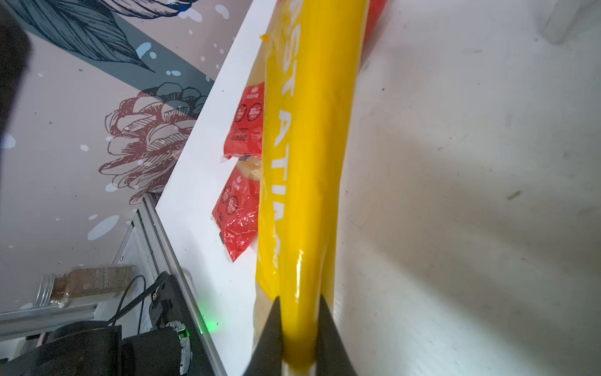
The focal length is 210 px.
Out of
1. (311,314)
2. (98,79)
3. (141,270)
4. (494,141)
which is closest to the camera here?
(311,314)

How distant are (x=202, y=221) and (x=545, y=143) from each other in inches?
14.24

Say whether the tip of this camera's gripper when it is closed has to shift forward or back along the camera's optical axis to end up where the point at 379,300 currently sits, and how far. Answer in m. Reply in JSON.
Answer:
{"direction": "forward", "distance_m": 0.069}

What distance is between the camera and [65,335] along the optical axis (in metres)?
0.193

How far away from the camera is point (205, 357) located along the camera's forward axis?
0.818 ft

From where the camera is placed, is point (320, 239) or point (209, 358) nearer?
point (320, 239)

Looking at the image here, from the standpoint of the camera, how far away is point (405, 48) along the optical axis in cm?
19.4

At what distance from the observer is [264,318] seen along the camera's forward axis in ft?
0.524

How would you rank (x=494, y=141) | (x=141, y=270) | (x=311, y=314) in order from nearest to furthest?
(x=311, y=314) < (x=494, y=141) < (x=141, y=270)

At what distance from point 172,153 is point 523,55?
53.9cm

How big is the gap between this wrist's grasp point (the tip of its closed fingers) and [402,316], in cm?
10.4

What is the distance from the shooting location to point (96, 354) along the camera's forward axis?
194 mm

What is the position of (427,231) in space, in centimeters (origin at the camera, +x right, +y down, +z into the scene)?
(9.4, 3.2, 15.5)

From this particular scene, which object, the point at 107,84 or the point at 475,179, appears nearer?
the point at 475,179

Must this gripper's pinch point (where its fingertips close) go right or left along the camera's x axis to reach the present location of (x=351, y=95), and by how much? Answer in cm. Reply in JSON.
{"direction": "right", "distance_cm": 1.9}

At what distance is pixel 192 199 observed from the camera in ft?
1.151

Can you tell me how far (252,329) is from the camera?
225 mm

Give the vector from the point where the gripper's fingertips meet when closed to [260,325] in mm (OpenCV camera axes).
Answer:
(-31, 59, 81)

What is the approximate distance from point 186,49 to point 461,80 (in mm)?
444

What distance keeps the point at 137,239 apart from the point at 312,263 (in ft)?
1.626

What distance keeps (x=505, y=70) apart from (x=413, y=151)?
7.6cm

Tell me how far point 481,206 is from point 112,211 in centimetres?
59.5

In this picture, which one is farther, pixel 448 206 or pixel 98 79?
pixel 98 79

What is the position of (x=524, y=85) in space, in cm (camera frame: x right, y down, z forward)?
(15.1, -6.3, 14.1)

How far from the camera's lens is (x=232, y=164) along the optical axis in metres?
0.308

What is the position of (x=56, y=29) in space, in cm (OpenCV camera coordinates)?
(-33.9, -20.2, 29.3)

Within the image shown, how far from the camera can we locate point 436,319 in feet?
0.465
